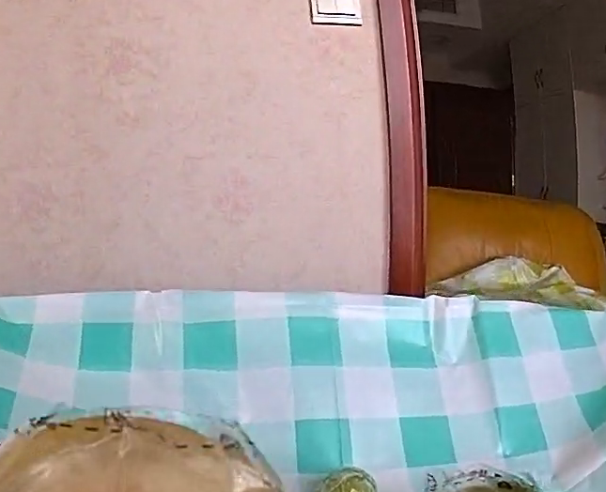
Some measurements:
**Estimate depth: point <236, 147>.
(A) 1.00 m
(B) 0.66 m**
(A) 1.00 m

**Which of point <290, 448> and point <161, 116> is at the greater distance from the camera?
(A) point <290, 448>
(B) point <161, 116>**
(B) point <161, 116>

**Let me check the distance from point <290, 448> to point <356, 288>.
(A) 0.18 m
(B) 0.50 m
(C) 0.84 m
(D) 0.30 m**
(B) 0.50 m

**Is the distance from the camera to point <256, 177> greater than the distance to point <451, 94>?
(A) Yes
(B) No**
(B) No

